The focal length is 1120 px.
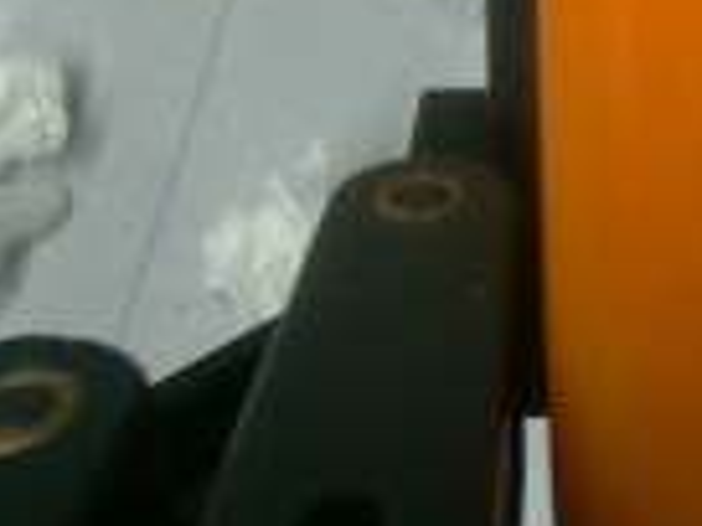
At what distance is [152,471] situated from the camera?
72 mm

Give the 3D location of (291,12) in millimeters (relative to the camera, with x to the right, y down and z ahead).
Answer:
(-10, -42, 192)

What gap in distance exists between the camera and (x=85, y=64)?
19.8 cm

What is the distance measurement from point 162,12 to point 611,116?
14.0cm

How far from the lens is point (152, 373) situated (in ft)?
0.64

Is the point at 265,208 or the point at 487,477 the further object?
the point at 265,208

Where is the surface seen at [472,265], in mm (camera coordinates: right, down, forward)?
(8, 0, 76)

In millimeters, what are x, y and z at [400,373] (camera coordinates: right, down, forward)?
(3, 6, 67)

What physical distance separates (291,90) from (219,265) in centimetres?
3.1

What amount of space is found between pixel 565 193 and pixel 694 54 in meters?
0.01

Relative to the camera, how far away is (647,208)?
0.07 metres

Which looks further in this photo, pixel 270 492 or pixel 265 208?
pixel 265 208

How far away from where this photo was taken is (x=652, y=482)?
0.215ft

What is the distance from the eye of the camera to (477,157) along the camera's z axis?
9.6 centimetres

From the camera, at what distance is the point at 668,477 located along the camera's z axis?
65mm

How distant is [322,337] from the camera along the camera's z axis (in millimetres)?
71

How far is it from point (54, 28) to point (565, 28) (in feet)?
0.47

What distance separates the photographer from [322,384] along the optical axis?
67mm

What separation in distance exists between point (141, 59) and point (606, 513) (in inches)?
5.77

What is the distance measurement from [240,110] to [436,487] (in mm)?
141
